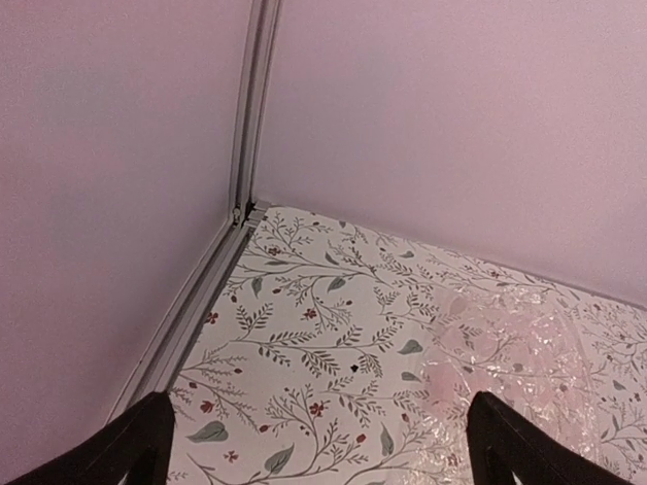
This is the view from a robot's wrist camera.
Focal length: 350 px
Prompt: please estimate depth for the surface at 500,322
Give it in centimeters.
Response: 42.6

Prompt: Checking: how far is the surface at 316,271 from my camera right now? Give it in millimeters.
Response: 436

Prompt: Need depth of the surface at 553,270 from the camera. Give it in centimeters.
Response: 55.1

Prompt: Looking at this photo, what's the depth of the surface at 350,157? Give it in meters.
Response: 0.499

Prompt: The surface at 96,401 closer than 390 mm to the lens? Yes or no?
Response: Yes.

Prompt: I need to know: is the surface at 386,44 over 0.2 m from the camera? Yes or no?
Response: Yes.

